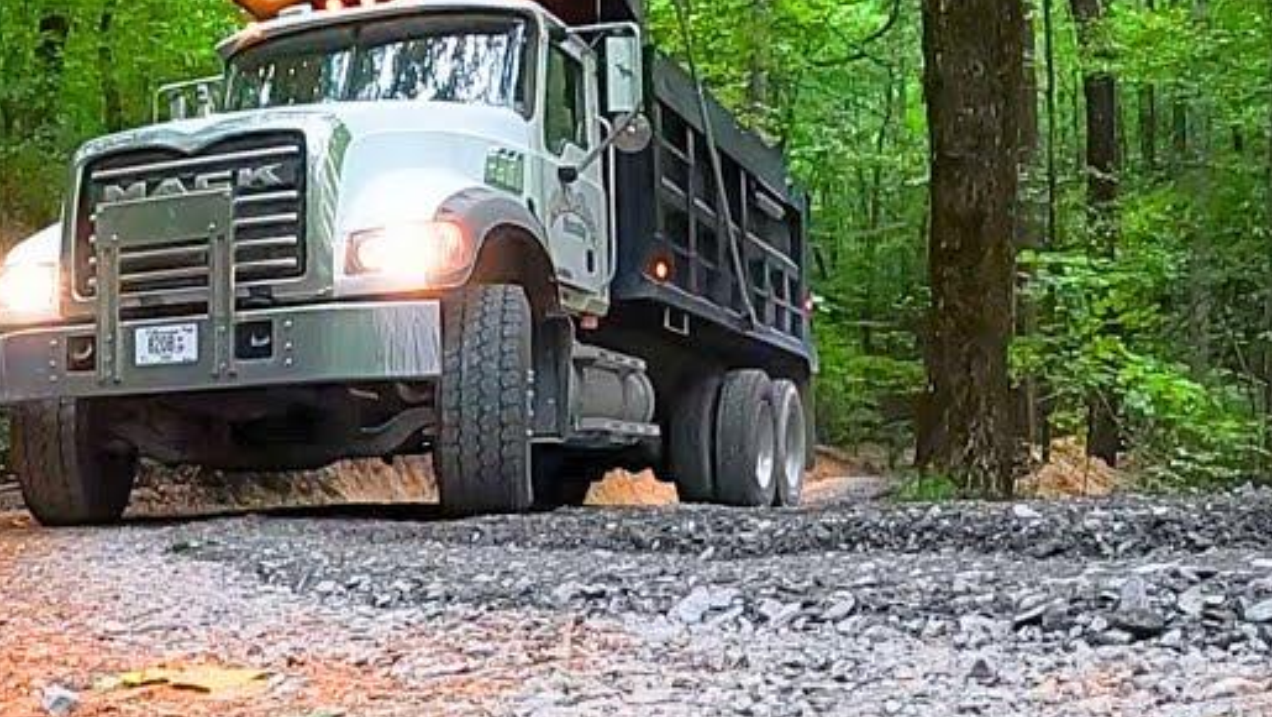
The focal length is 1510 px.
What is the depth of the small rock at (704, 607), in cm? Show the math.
Edge pixels: (670, 615), (737, 589)
Physical size ≈ 14.6 cm
Size in the image = √((737 - 670)² + (615 - 589)²) = 72 px
Depth = focal length · physical size / size in the image = 1510 · 14.6 / 72 = 306.2 cm
